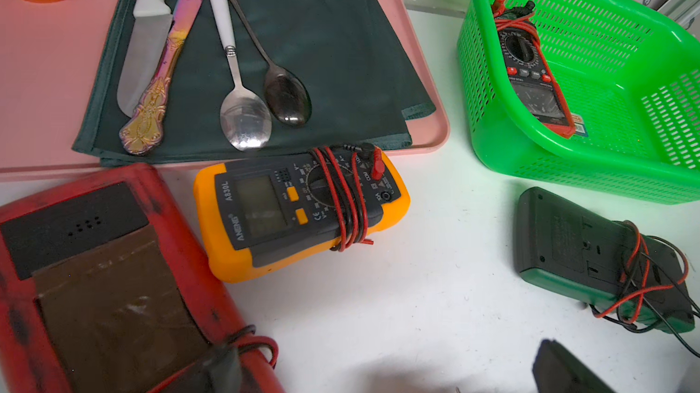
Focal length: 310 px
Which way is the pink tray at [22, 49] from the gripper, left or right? Left for the pink tray at [22, 49].
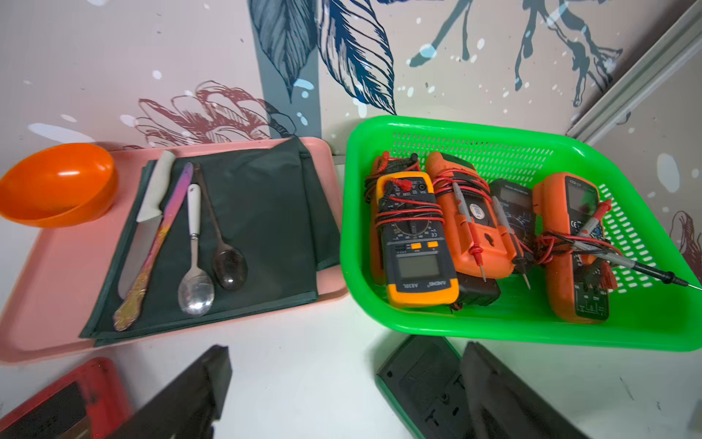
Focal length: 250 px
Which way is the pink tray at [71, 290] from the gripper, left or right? Left for the pink tray at [71, 290].
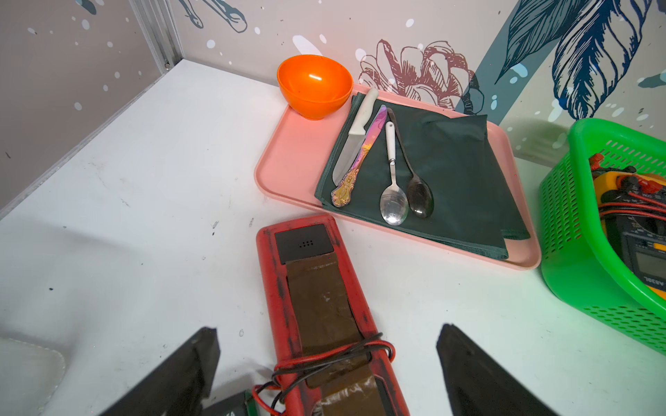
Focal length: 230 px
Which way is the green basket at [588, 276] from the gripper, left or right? Right for the green basket at [588, 276].
